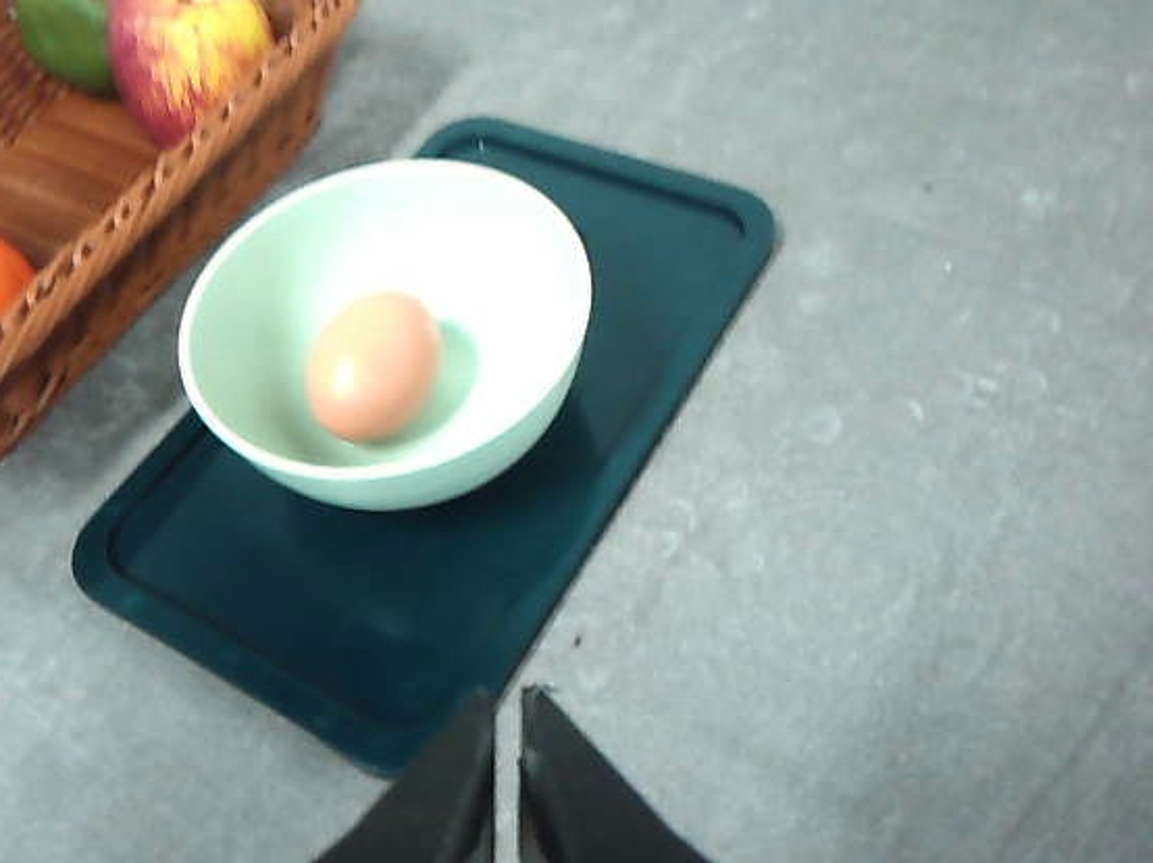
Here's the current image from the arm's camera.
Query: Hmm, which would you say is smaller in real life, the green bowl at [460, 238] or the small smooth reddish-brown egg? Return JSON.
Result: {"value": "small smooth reddish-brown egg"}
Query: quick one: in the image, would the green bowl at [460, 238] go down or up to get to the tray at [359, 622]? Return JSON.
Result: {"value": "down"}
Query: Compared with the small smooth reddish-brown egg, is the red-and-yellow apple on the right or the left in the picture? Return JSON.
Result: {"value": "left"}
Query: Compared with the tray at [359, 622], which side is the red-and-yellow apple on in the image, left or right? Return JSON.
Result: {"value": "left"}
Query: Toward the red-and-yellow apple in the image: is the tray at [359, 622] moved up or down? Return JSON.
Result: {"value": "up"}
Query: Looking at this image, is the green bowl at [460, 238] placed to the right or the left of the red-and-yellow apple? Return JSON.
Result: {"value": "right"}
